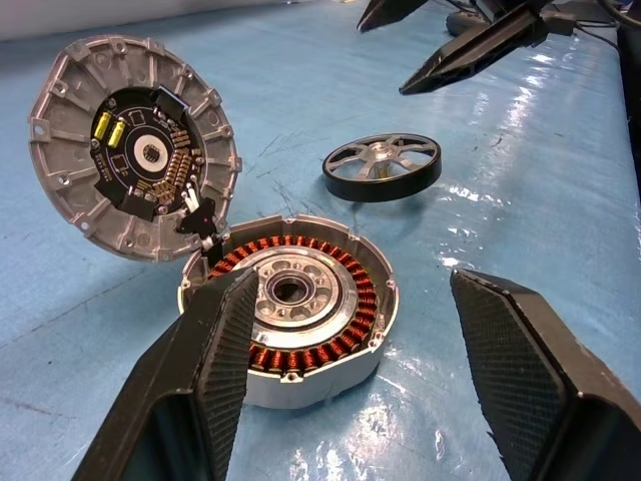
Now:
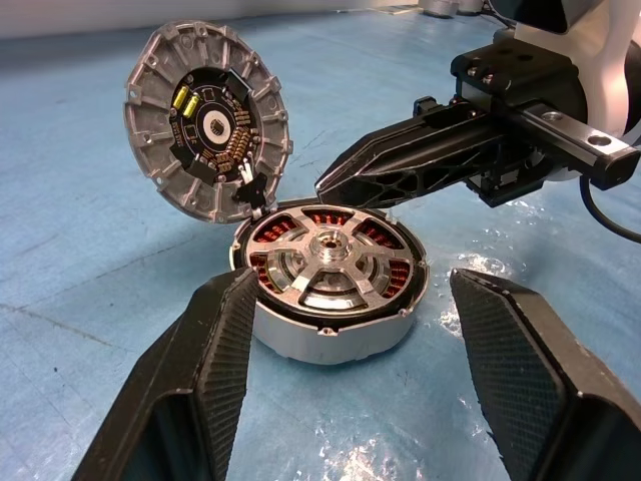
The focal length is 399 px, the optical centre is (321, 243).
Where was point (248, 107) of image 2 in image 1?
[186, 126]
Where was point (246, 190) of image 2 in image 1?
[192, 220]
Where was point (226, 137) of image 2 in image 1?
[164, 163]
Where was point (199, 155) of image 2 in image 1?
[133, 188]
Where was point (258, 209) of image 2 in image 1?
[209, 239]
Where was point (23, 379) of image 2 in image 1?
out of view
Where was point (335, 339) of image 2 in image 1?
[300, 384]
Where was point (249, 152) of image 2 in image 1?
[193, 176]
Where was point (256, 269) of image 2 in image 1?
hidden
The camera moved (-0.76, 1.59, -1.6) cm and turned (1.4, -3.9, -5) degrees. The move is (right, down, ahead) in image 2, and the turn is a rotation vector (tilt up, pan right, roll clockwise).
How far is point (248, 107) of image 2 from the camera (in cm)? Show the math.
Same point in image 1: (186, 126)
Lens distortion: small
Without the rotation = (186, 126) rotated by (-1.4, 3.9, 5) degrees = (226, 129)
Disparity in x = 226 - 248 = -22 px
Pixels from centre = 226 - 321 = -95 px
Depth = (focal length * move right - pixels from centre * move ahead) / disparity = (399 * (-0.76) - (-95) * (-1.6)) / (-22) = (-303.24 - 152) / (-22) = -455.24 / (-22) = 20.7 cm
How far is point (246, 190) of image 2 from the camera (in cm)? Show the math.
Same point in image 1: (192, 220)
Lens distortion: small
Without the rotation = (192, 220) rotated by (-1.4, 3.9, 5) degrees = (224, 220)
Disparity in y = 220 - 190 = 30 px
Pixels from centre = 220 - 243 = -23 px
Depth = (focal length * move down - pixels from centre * move ahead) / disparity = (399 * 1.59 - (-23) * (-1.6)) / 30 = (634.41 - 36.8) / 30 = 597.61 / 30 = 19.9 cm
